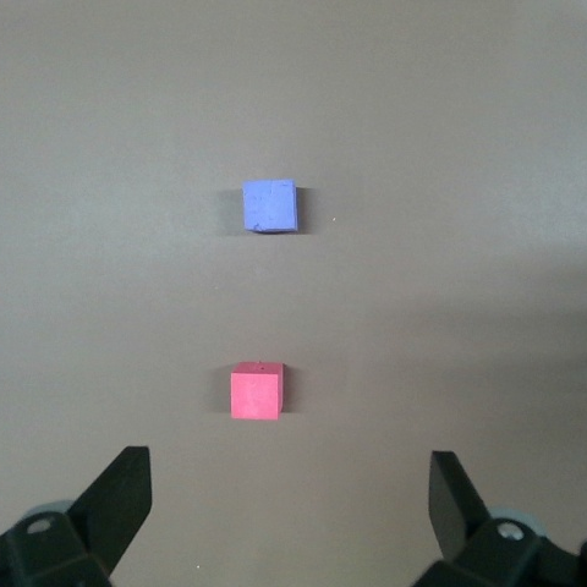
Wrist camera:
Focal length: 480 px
Input: Sideways, where's the red-pink cube @ (256, 391) compared to the fingertips?
A. right by 0.071 meters
B. left by 0.071 meters
Output: B.
Input: Estimate the left/right move needed to align the gripper with the purple cube @ (269, 206).
A. left by 0.052 meters
B. right by 0.052 meters
Output: A.
Input: How far is the red-pink cube @ (256, 391) from where the picture was taken?
A. 0.594 meters
B. 1.053 meters
Output: A.
Input: gripper pushed 0.2 meters where it points... still short of the purple cube @ (269, 206)?
A. Yes
B. No
Output: A.
